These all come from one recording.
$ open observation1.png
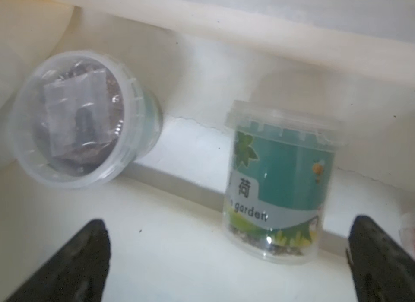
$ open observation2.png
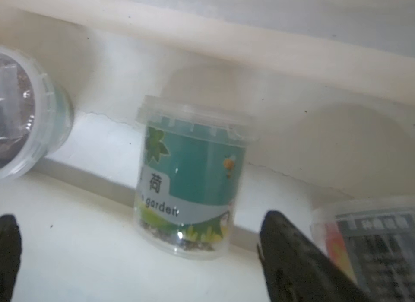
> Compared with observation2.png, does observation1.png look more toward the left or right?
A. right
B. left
B.
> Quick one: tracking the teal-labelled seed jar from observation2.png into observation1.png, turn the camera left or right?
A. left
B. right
B.
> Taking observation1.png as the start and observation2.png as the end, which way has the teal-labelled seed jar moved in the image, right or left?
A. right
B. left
B.
